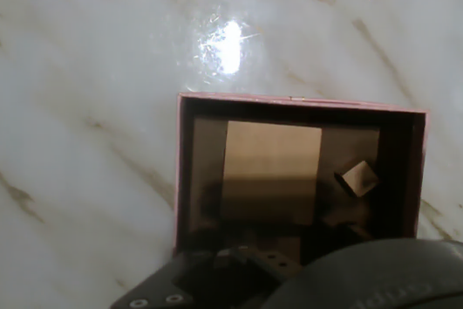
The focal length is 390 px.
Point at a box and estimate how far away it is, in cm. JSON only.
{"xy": [266, 146], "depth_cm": 23.8}
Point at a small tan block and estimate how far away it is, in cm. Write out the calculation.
Location: (357, 179)
Edge pixels: (344, 187), (371, 168)
Apparent size = √((371 − 344)² + (187 − 168)²) = 33 px
Real size ≈ 2.5 cm
Distance = focal length × real size ÷ apparent size = 390 × 2.5 ÷ 33 = 29.5 cm
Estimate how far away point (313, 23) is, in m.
0.30
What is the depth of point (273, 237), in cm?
24.7
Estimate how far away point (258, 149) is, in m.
0.24
